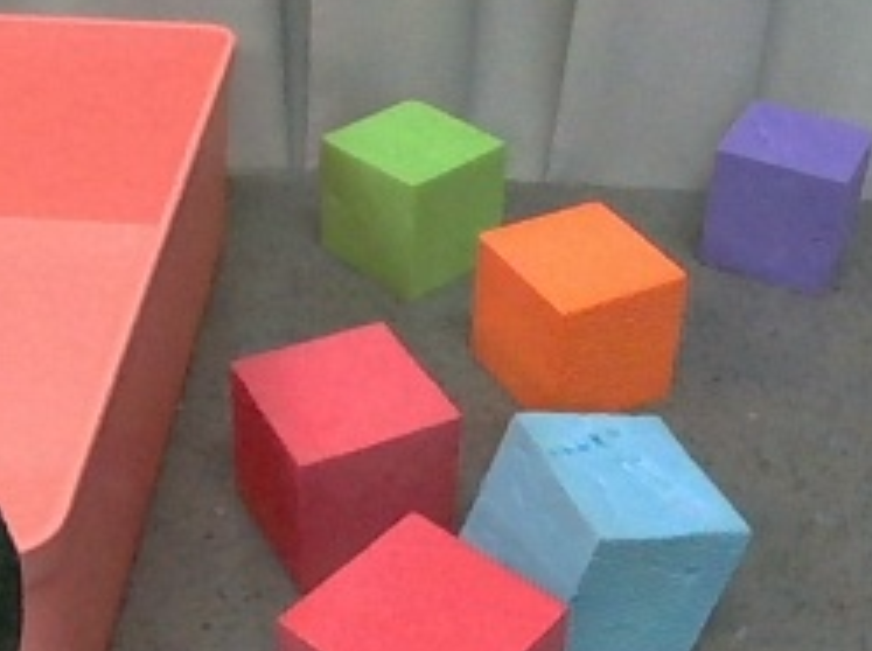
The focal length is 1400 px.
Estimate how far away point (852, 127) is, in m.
0.65
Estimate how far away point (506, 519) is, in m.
0.45
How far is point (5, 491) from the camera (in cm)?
50.6
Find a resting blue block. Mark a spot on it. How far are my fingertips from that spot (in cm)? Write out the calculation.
Where the fingertips would meet: at (585, 602), depth: about 10.2 cm
Resting blue block: at (593, 505), depth: about 41.7 cm
Forward = object depth - fingertip depth = 41.7 - 10.2 = 31.5 cm
Right of the fingertips: about 3.0 cm
Down from the fingertips: about 3.8 cm
Straight-line distance = sqrt(forward^2 + right^2 + down^2) = sqrt(31.5^2 + 3.0^2 + 3.8^2) = 31.9 cm
